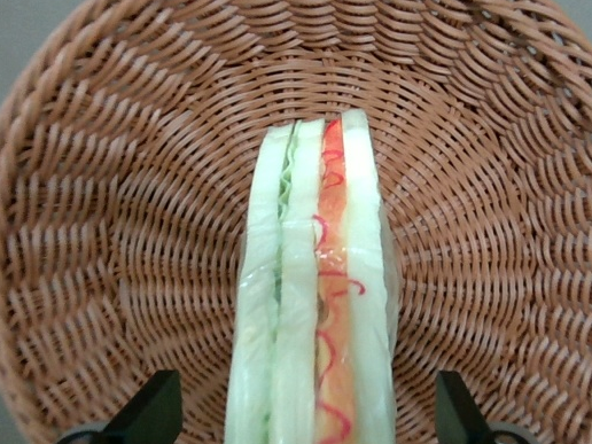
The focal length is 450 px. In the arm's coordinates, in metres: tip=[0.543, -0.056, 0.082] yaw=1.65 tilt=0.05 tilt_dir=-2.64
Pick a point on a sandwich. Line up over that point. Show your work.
Sandwich: at (313, 335)
Spot straight below the gripper: (312, 379)
Gap right in the image: about 0.003 m
Gap up in the image: about 0.025 m
Image right, in the arm's axes = (cos(yaw), sin(yaw)) = (cos(1.65), sin(1.65)) = (-0.079, 0.997)
Image up, in the arm's axes = (-sin(yaw), cos(yaw)) = (-0.997, -0.079)
Move = gap right * image right + gap up * image up = 0.003 * (-0.079, 0.997) + 0.025 * (-0.997, -0.079) = (-0.025, 0.001) m
Goal = tip + move = (0.543, -0.056) + (-0.025, 0.001) = (0.518, -0.055) m
Distance to move = sqrt((-0.025)^2 + 0.001^2) = 0.025 m
Already lined up (within 0.02 m)? 0.025 >= 0.02, so no
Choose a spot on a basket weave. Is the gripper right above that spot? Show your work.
Basket weave: at (526, 219)
Spot straight below the gripper: (312, 379)
Gap right in the image: about 0.101 m
Gap up in the image: about 0.052 m
Image right, in the arm's axes = (cos(yaw), sin(yaw)) = (cos(1.65), sin(1.65)) = (-0.079, 0.997)
Image up, in the arm's axes = (-sin(yaw), cos(yaw)) = (-0.997, -0.079)
Move = gap right * image right + gap up * image up = 0.101 * (-0.079, 0.997) + 0.052 * (-0.997, -0.079) = (-0.060, 0.097) m
Goal = tip + move = (0.543, -0.056) + (-0.060, 0.097) = (0.483, 0.041) m
Distance to move = sqrt((-0.060)^2 + 0.097^2) = 0.114 m
Lined up (within 0.02 m)? 0.114 >= 0.02, so no
